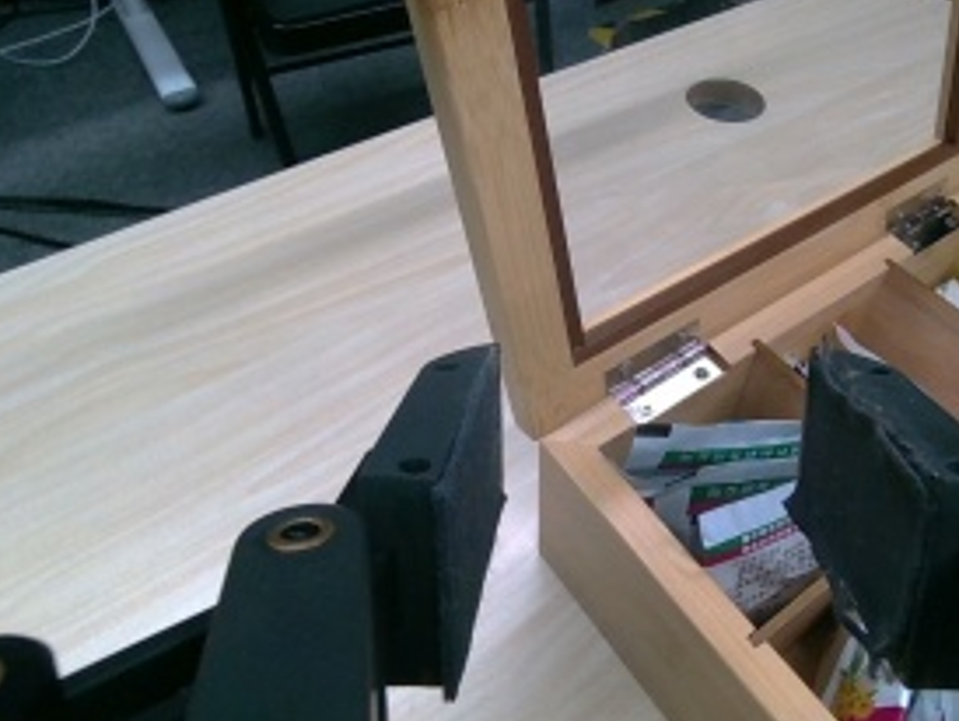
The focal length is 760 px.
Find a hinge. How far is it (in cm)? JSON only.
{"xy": [677, 365], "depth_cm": 24.2}
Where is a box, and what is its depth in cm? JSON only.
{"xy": [852, 145], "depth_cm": 26.8}
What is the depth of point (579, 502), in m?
0.219
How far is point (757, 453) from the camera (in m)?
0.215
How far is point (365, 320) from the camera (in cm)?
34.6
